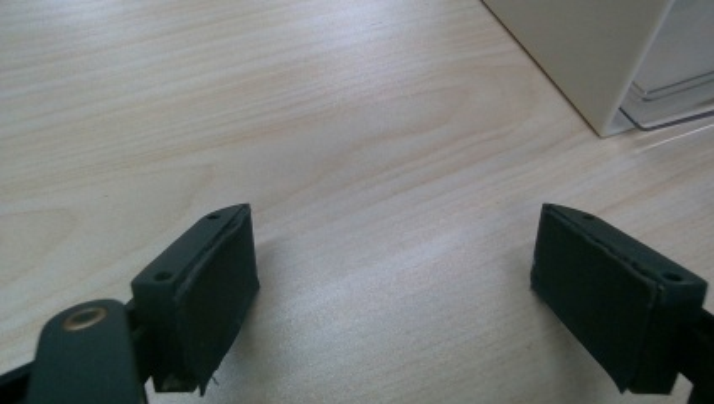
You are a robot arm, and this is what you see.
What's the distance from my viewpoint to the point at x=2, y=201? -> 11.3 centimeters
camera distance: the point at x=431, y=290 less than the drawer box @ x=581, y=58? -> Yes
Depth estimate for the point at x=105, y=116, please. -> 13.0 centimeters
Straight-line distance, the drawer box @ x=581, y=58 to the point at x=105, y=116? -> 16.7 centimeters
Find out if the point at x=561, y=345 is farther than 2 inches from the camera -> Yes
